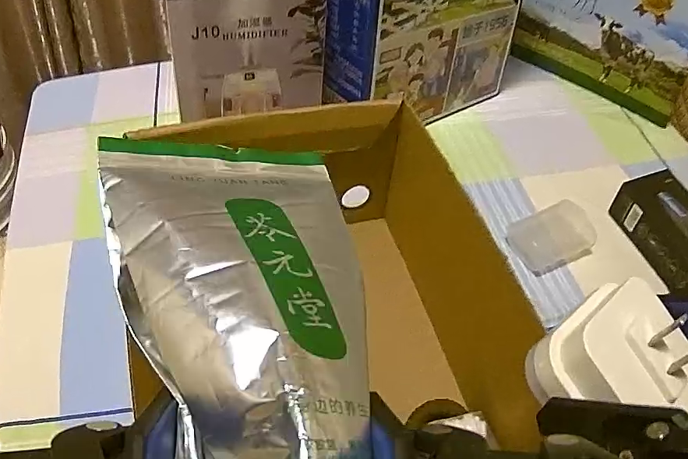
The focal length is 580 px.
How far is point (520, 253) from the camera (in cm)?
48.7
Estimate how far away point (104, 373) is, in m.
0.42
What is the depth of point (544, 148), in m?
0.59
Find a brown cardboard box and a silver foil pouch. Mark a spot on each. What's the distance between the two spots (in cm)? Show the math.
Brown cardboard box: at (453, 328), depth ~ 40.2 cm
Silver foil pouch: at (233, 258), depth ~ 14.5 cm
Offset across the image ~ 14.8 cm
Depth offset = 40.2 - 14.5 = 25.7 cm
Distance = sqrt(offset across the image**2 + depth offset**2) = sqrt(14.8**2 + 25.7**2) = 29.7 cm
